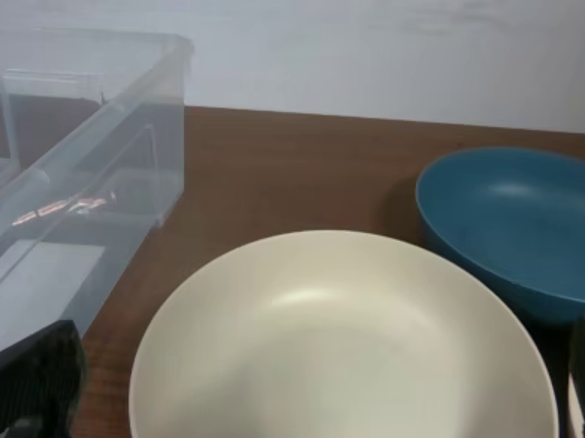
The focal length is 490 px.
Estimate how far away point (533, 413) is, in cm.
22.4
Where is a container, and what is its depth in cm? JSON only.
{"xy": [12, 126], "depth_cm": 45.0}
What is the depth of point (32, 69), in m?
0.43
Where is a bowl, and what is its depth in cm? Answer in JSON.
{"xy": [331, 335], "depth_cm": 30.7}
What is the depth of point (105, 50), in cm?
41.6
